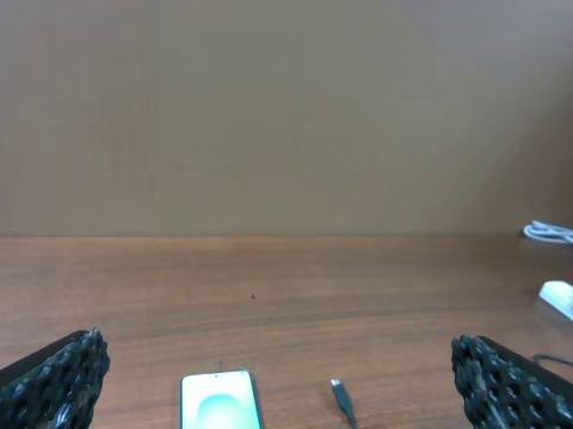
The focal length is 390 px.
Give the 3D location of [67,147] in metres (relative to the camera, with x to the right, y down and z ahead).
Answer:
(-0.308, -0.095, 0.541)

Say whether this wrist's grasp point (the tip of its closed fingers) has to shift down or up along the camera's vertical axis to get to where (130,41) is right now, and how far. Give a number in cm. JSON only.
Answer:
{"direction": "up", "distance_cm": 26.2}

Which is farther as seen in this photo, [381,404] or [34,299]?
[34,299]

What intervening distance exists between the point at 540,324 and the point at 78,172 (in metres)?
0.700

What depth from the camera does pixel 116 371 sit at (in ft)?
1.237

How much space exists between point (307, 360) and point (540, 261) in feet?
1.854

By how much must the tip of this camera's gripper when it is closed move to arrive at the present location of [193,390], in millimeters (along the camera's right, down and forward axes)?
(-86, 131, 266)

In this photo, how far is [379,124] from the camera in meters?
0.649

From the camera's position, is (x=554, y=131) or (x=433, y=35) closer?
(x=433, y=35)

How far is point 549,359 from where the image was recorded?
1.574 ft

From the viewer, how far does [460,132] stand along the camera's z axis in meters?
0.697

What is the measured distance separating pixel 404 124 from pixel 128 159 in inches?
17.69

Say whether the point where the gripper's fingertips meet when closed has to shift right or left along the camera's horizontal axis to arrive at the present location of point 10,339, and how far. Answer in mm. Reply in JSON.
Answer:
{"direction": "left", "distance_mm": 285}

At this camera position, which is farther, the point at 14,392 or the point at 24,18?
the point at 24,18

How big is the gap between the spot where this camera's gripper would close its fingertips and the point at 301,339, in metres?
0.377

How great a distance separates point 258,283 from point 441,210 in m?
0.420

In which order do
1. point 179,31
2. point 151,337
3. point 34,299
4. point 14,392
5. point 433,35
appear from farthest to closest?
point 433,35
point 179,31
point 34,299
point 151,337
point 14,392

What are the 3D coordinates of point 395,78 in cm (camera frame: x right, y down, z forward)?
(17.5, -22.0, 62.1)

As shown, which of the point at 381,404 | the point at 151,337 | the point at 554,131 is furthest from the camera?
the point at 554,131

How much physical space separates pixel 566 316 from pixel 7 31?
85.5 centimetres

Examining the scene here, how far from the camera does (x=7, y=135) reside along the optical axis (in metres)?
0.515

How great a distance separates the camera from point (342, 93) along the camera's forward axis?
61.0cm

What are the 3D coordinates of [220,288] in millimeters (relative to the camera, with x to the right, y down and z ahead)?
(-90, 101, 526)

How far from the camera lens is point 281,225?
0.685 m

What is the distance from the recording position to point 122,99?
533 mm

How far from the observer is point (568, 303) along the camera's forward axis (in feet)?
1.887

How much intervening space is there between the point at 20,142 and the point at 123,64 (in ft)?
0.581
